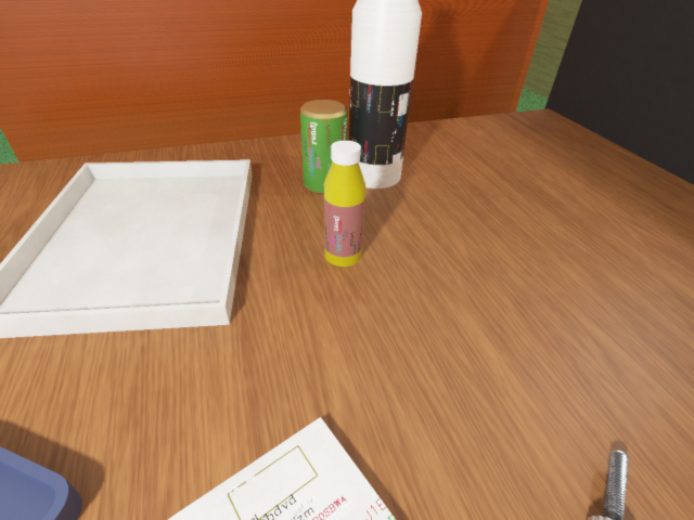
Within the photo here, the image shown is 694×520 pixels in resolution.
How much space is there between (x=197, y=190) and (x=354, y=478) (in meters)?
0.47

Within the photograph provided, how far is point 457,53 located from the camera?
908mm

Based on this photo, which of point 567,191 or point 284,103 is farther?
point 284,103

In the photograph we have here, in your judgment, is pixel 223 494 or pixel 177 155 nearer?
pixel 223 494

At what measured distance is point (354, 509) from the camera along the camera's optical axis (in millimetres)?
276

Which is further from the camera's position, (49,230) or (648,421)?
(49,230)

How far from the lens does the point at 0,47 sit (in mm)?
660

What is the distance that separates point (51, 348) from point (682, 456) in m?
0.56

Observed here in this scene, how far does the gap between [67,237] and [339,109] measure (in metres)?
0.39

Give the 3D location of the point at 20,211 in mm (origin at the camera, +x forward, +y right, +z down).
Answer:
(554, -451, -67)

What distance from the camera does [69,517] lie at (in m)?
0.27

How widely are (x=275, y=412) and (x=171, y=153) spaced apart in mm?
538

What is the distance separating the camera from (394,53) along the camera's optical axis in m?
0.51

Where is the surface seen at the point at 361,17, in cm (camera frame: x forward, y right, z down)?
(49.2, 1.8, -29.7)

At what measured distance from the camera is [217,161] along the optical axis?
625 millimetres

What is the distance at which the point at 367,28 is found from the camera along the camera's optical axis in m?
0.49

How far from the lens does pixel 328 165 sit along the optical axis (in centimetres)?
57.7
